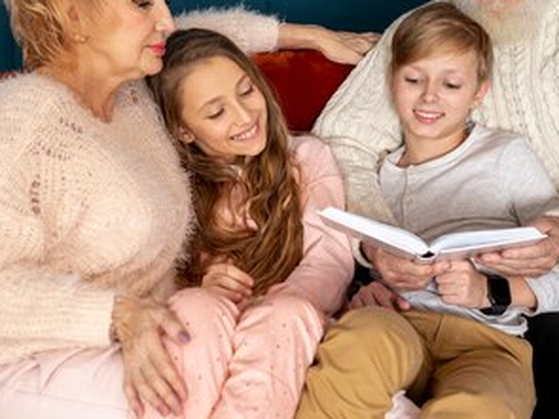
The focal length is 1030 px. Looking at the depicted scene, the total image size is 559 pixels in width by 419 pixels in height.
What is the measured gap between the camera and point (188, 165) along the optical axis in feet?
6.31

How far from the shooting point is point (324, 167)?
2037 mm

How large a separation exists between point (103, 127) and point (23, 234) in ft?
0.92

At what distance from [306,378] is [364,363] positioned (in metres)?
0.09

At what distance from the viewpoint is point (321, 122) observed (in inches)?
86.4

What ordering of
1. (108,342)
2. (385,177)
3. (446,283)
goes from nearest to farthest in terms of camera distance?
1. (108,342)
2. (446,283)
3. (385,177)

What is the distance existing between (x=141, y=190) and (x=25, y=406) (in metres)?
0.40

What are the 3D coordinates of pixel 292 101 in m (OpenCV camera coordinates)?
(0.03, -0.24, 2.27)

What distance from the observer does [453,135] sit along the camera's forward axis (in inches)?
81.2

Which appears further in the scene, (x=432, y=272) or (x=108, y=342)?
(x=432, y=272)

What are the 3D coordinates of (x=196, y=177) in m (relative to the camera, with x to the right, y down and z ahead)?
(-0.16, -0.06, 1.94)

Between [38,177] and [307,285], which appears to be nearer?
[38,177]

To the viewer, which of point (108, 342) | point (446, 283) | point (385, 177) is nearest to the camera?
point (108, 342)

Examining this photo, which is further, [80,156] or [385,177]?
[385,177]

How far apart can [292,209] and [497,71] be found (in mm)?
572

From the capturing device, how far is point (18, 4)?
1670 mm

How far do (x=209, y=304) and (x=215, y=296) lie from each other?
4 centimetres

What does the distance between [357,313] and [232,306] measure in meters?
0.19

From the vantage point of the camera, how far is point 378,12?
3473mm

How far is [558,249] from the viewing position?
6.05 feet

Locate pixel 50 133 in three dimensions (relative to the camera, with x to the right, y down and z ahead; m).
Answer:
(-0.35, -0.12, 1.58)

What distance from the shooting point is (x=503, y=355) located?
5.63ft

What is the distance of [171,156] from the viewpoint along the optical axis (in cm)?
186
